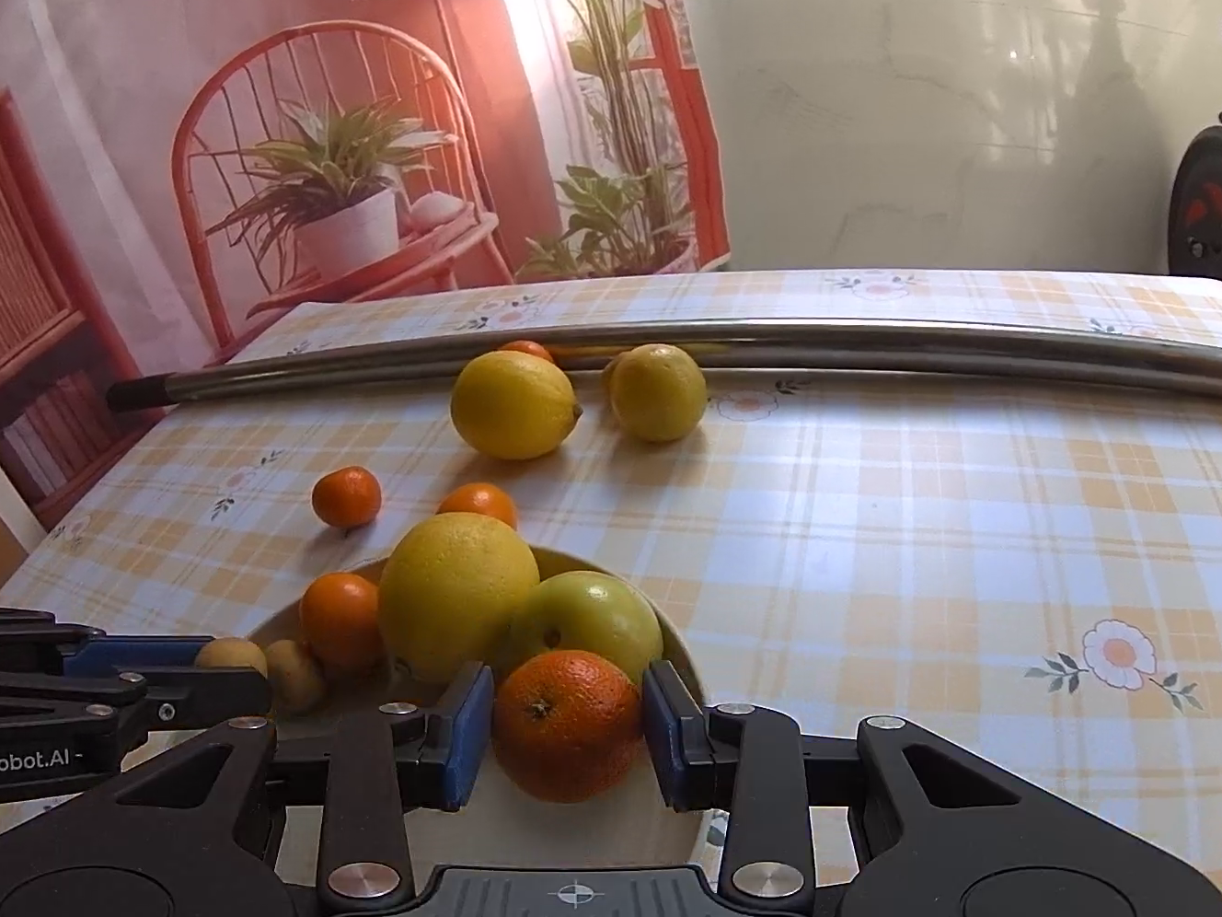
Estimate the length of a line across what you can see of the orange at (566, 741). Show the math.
Real span ≈ 3.0 cm
Endpoints: (566, 650), (566, 802)
Span in the image = 802 - 650 = 152 px
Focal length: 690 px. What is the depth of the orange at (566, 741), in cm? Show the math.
Distance = focal length · real span / span in the image = 690 · 3.0 / 152 = 13.6 cm
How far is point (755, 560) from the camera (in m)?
0.260
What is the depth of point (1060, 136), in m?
0.928
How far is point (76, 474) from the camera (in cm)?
66.2
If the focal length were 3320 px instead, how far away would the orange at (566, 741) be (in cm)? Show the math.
Distance = focal length · real span / span in the image = 3320 · 3.0 / 152 = 65.5 cm
